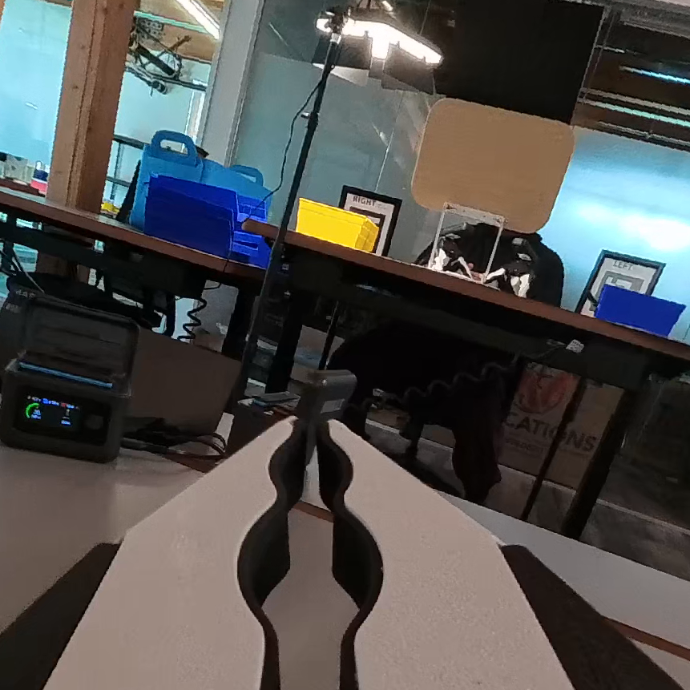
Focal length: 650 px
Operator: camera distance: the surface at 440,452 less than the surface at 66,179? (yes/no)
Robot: No.
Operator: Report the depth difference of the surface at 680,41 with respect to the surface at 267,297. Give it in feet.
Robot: About 6.5 feet.
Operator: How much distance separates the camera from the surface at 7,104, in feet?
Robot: 15.1 feet, roughly.
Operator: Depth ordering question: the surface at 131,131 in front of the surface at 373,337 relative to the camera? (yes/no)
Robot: No.
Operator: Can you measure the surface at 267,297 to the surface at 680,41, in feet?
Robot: Roughly 9.9 feet in a straight line.
